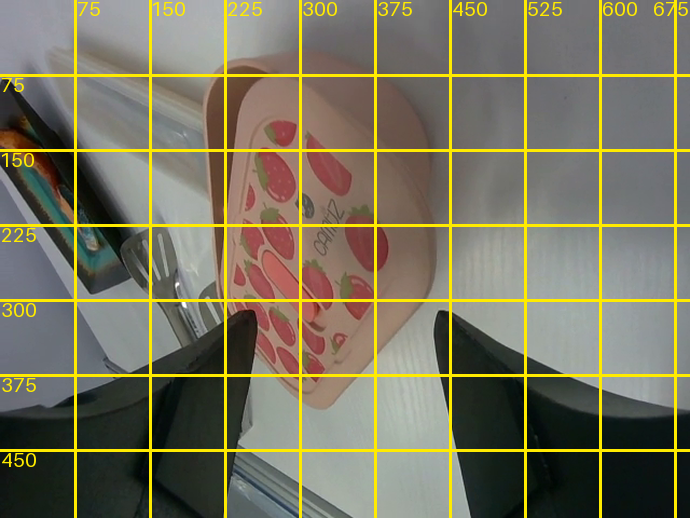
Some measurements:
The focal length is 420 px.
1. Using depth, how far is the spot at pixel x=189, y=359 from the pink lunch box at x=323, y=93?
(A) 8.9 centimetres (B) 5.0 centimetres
(A)
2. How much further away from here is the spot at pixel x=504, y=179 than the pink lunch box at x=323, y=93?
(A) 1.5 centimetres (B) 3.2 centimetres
(B)
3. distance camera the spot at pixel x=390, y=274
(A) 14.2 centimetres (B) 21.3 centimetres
(A)
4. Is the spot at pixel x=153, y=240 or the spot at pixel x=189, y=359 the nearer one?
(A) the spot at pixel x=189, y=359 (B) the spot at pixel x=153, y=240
(A)
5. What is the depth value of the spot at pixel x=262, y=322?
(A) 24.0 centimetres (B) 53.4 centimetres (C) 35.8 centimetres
(A)
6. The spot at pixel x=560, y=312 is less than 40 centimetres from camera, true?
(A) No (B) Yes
(B)
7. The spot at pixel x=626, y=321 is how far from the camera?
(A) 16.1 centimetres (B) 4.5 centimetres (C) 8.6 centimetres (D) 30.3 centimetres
(A)
